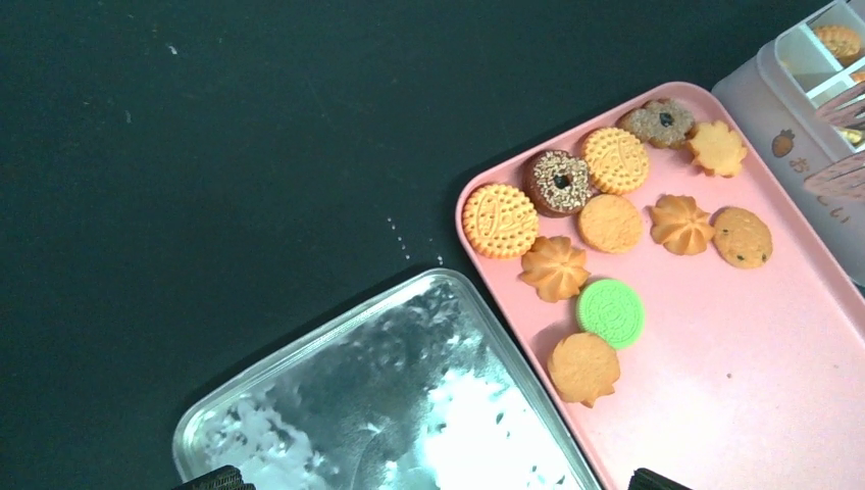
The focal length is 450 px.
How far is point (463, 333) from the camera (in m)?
0.268
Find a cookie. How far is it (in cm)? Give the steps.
Location: (612, 219)
Edges: (577, 224), (642, 224)
Apparent size = 642 − 577 = 65 px
Physical size ≈ 4.4 cm
Depth = focal length × physical size ÷ apparent size = 450 × 4.4 ÷ 65 = 30.5 cm
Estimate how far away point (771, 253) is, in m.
0.304
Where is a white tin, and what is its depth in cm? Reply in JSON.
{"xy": [806, 153], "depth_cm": 29.6}
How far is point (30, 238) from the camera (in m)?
0.256
